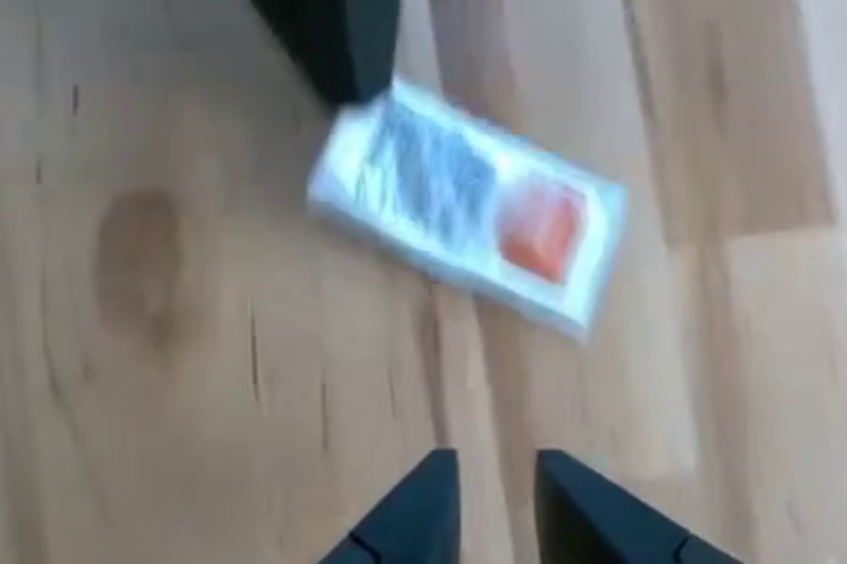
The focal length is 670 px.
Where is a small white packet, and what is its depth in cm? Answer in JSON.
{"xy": [504, 220], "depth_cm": 14.2}
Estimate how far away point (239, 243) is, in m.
0.135
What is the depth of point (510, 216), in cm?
14.2
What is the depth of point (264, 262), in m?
0.135
